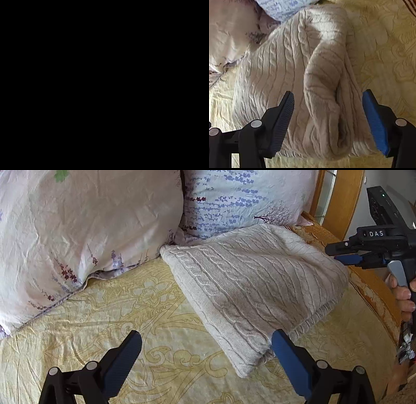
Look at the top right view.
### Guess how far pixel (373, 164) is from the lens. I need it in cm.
Roughly 13.6 centimetres from the viewpoint.

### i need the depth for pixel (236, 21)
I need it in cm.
Somewhere near 28.5 centimetres.

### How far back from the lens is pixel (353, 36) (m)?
I'd estimate 0.202 metres.

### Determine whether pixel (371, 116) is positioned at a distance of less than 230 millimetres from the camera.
Yes.

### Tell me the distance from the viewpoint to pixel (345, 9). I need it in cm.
About 22.8 centimetres.

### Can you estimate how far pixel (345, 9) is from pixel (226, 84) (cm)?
approx 38.3 centimetres

